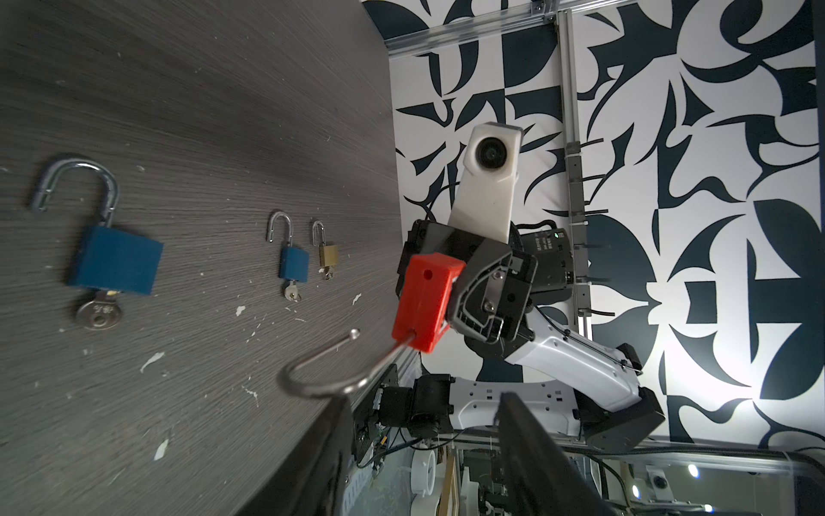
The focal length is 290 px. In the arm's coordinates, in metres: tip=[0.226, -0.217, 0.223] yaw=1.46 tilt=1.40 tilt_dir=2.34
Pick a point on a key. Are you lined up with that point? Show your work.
Key: at (99, 314)
Going straight down, the gripper lands at: (6, 406)
Offset right in the image ≈ 0.015 m
Offset up in the image ≈ 0.044 m
Image right, in the arm's axes = (cos(yaw), sin(yaw)) = (cos(1.46), sin(1.46)) = (0.111, 0.994)
Image up, in the arm's axes = (-sin(yaw), cos(yaw)) = (-0.994, 0.111)
Move = offset right × image right + offset up × image up = 0.015 × (0.111, 0.994) + 0.044 × (-0.994, 0.111) = (-0.042, 0.020) m
Target = tip + move = (0.226, -0.217) + (-0.042, 0.020) = (0.184, -0.197) m
Distance to move = √((-0.042)² + 0.020²) = 0.047 m
Lined up (within 0.02 m)? 0.047 ≥ 0.02, so no
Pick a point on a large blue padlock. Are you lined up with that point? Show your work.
Large blue padlock: at (118, 259)
Going straight down, the gripper lands at: (6, 406)
Offset right in the image ≈ 0.011 m
Offset up in the image ≈ 0.075 m
Image right, in the arm's axes = (cos(yaw), sin(yaw)) = (cos(1.46), sin(1.46)) = (0.111, 0.994)
Image up, in the arm's axes = (-sin(yaw), cos(yaw)) = (-0.994, 0.111)
Move = offset right × image right + offset up × image up = 0.011 × (0.111, 0.994) + 0.075 × (-0.994, 0.111) = (-0.073, 0.019) m
Target = tip + move = (0.226, -0.217) + (-0.073, 0.019) = (0.153, -0.198) m
Distance to move = √((-0.073)² + 0.019²) = 0.075 m
Lined up (within 0.02 m)? 0.075 ≥ 0.02, so no
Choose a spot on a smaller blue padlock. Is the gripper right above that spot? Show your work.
Smaller blue padlock: at (293, 271)
Going straight down, the gripper lands at: (6, 406)
Offset right in the image ≈ 0.166 m
Offset up in the image ≈ 0.117 m
Image right, in the arm's axes = (cos(yaw), sin(yaw)) = (cos(1.46), sin(1.46)) = (0.111, 0.994)
Image up, in the arm's axes = (-sin(yaw), cos(yaw)) = (-0.994, 0.111)
Move = offset right × image right + offset up × image up = 0.166 × (0.111, 0.994) + 0.117 × (-0.994, 0.111) = (-0.098, 0.178) m
Target = tip + move = (0.226, -0.217) + (-0.098, 0.178) = (0.128, -0.039) m
Distance to move = √((-0.098)² + 0.178²) = 0.203 m
Lined up (within 0.02 m)? 0.203 ≥ 0.02, so no
